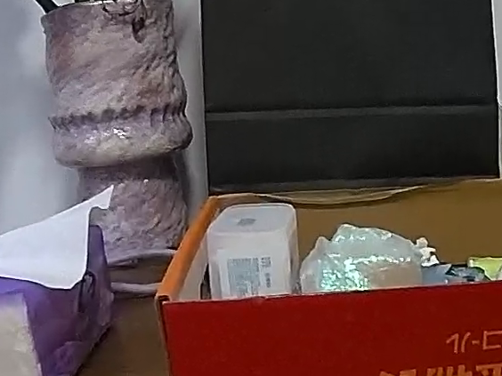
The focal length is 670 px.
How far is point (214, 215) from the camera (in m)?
0.444
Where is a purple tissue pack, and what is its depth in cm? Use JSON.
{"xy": [3, 328], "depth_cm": 30.8}
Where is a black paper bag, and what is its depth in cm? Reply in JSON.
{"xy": [345, 39], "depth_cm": 53.4}
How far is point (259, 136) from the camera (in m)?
0.555
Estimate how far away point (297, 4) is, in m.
0.529
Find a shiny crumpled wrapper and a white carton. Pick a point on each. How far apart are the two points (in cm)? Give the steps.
Shiny crumpled wrapper: pixel (359, 261), depth ≈ 29.9 cm
White carton: pixel (252, 252), depth ≈ 31.9 cm
Difference across the image ≈ 5.0 cm
Depth difference = 31.9 - 29.9 = 2.0 cm
Total distance = √(difference across the image² + depth difference²) = √(5.0² + 2.0²) = 5.4 cm
